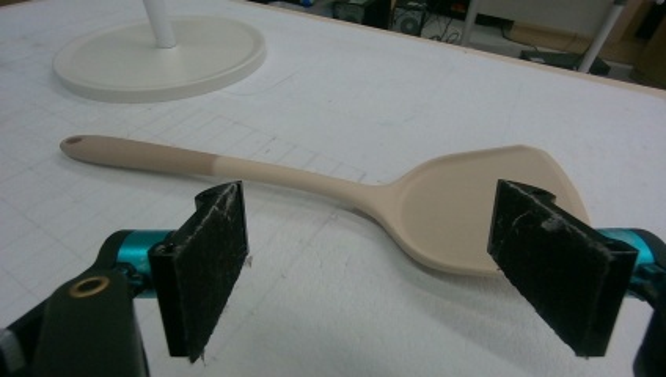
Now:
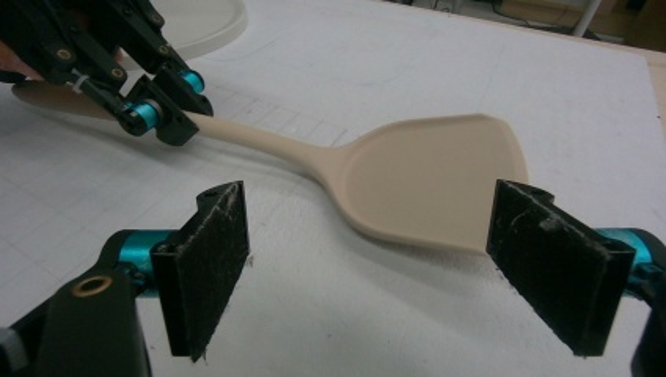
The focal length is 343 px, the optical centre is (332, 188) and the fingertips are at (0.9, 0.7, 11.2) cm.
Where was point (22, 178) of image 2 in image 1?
[43, 217]
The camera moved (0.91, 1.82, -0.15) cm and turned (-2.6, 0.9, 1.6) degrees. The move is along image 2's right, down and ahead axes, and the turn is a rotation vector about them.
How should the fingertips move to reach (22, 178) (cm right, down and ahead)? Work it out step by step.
Same point in image 1: (43, 217)
Lens distortion: small
Without the rotation = (43, 217) rotated by (2.6, -0.9, -1.6) degrees = (35, 210)
Parallax in y = 210 − 178 = 32 px
Pixels from centre = 210 − 188 = 22 px
Depth = (focal length × move down − pixels from centre × move ahead) ÷ parallax = (343 × 1.82 − 22 × (-0.15)) ÷ 32 = (624.26 − (-3.3)) ÷ 32 = 627.56 ÷ 32 = 19.6 cm
Right of the camera ≈ -17.9 cm
Down from the camera ≈ -0.5 cm
From the fingertips = (right, down, depth) − fingertips = (-17.9, -0.5, 19.6) − (0.9, 0.7, 11.2) = (-18.8, -1.2, 8.4) cm
Between the fingers? no
